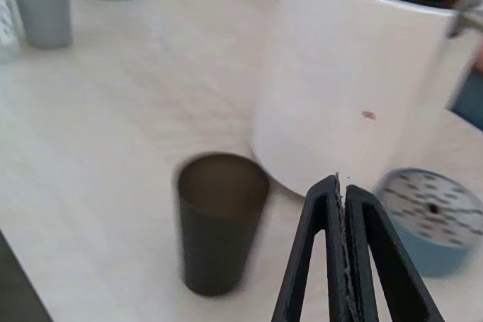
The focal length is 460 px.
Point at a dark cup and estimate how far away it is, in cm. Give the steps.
Position in the image: (221, 180)
Edges: (223, 153), (223, 293)
Apparent size = 293 - 153 = 140 px
Actual size ~ 12.4 cm
Depth = focal length * actual size / apparent size = 460 * 12.4 / 140 = 40.7 cm
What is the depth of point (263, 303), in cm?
43.1
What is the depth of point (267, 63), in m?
0.483
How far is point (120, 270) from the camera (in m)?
0.427
